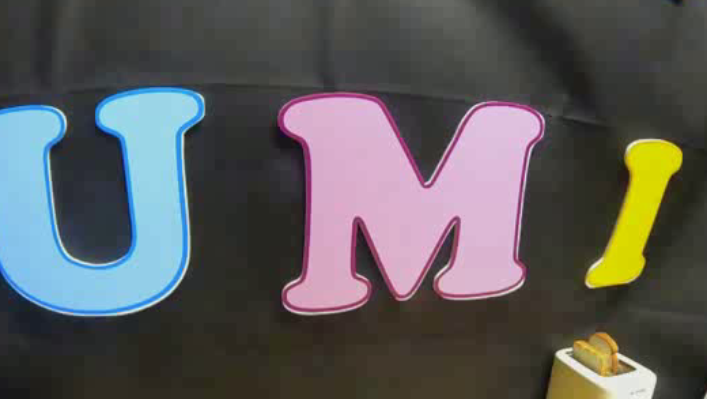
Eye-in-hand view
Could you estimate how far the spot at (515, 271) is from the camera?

61.7 centimeters

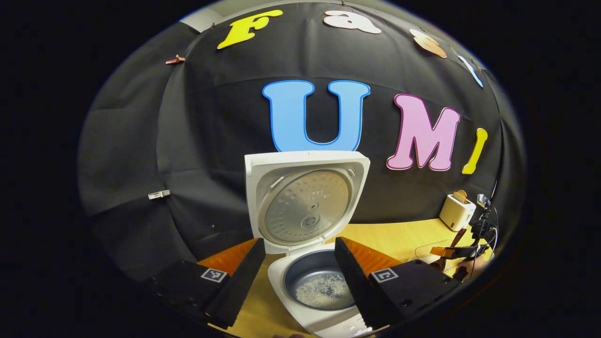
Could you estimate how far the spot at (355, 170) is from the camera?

29.0 centimeters

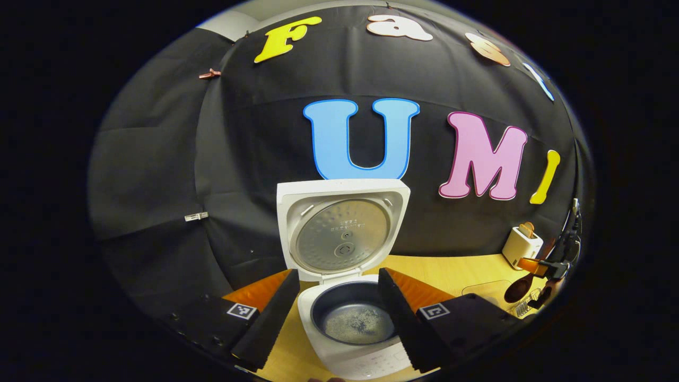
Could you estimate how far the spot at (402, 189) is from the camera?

30.7 centimeters

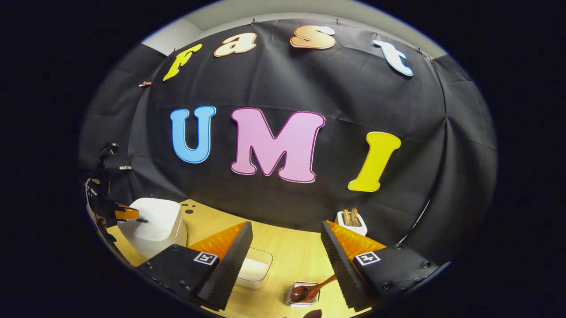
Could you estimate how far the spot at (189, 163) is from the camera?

62.9 centimeters

